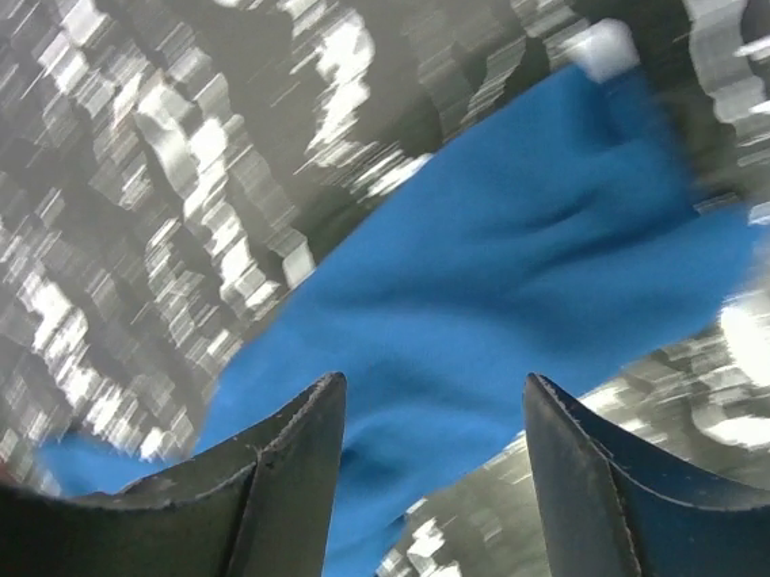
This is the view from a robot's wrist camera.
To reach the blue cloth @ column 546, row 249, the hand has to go right.
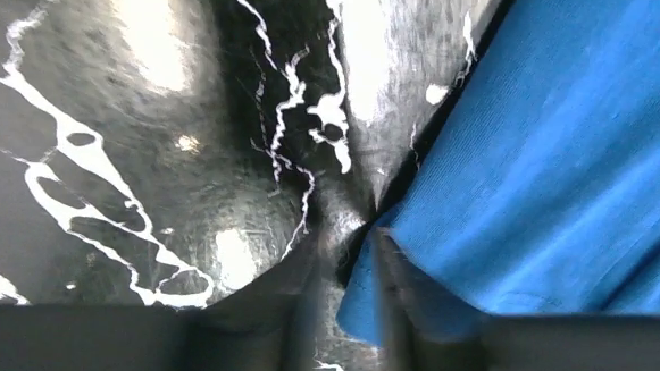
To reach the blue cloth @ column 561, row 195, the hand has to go right.
